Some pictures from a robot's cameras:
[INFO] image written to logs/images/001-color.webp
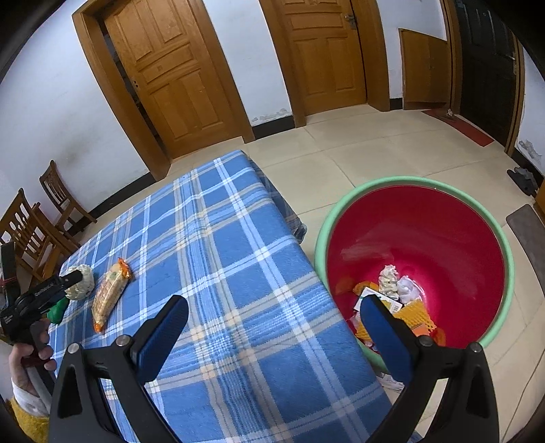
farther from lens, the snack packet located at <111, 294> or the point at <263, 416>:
snack packet located at <111, 294>
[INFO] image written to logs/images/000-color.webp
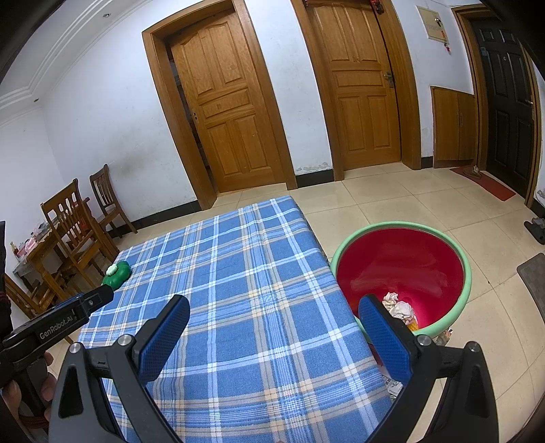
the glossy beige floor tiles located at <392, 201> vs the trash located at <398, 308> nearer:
trash
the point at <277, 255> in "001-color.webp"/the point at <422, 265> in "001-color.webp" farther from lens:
point at <422, 265> in "001-color.webp"
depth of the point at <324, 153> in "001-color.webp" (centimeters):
126.3
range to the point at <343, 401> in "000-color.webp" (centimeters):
14.7
